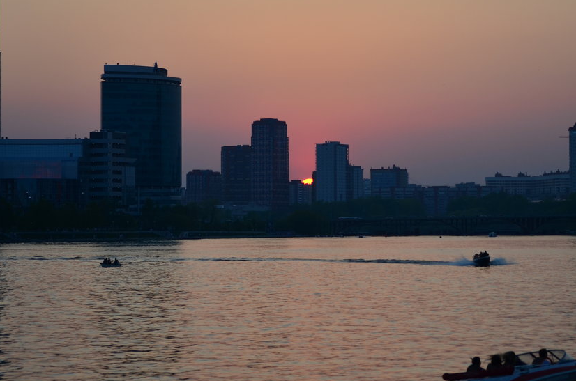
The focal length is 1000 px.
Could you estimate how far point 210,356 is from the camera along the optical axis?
6289 cm

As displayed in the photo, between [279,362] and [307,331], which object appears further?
[307,331]

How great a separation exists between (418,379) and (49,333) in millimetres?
34860

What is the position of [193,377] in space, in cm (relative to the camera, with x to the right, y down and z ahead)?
(-514, 1021, 5474)

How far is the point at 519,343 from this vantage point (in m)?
67.1

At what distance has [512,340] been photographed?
68592mm

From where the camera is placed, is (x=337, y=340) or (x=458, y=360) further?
(x=337, y=340)

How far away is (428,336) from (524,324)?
11.5 metres

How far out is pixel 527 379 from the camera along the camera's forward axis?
43812mm

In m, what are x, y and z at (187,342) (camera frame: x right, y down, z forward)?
(-7.06, 10.66, 70.51)

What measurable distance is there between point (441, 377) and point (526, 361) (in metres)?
8.23

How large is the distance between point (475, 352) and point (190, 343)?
19920mm

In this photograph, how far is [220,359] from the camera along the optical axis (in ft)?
203

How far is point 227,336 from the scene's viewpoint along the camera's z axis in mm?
74070

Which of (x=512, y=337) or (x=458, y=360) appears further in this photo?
(x=512, y=337)

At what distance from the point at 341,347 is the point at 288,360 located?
7.04 meters

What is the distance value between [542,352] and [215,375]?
18.8 m

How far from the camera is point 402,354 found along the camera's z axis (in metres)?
62.0

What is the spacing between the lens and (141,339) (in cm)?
7255

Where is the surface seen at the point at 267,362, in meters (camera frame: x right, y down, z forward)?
(-1.22, 10.27, 59.85)

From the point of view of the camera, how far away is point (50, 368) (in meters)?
58.9
